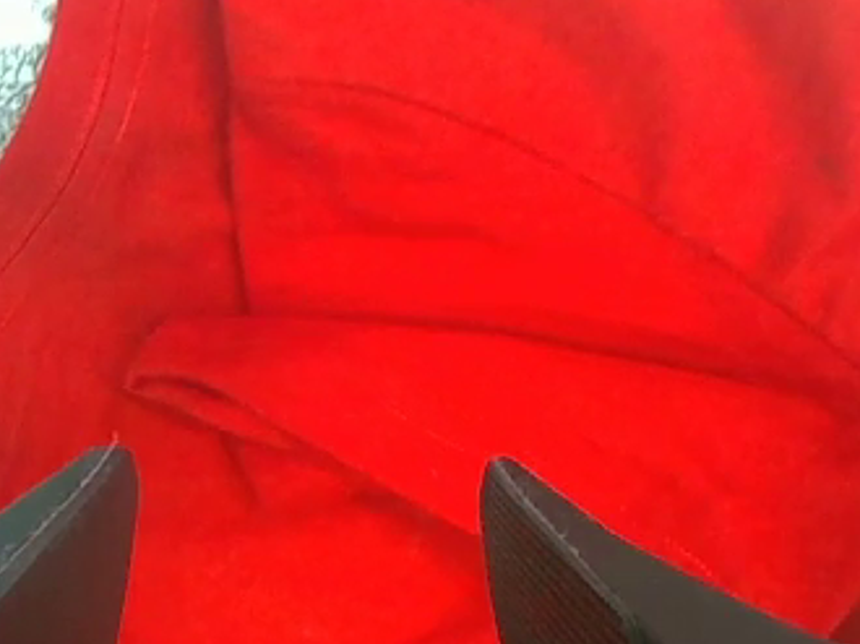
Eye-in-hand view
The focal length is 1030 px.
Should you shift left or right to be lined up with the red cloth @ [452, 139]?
Right.
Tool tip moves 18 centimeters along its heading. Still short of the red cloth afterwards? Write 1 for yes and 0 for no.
0
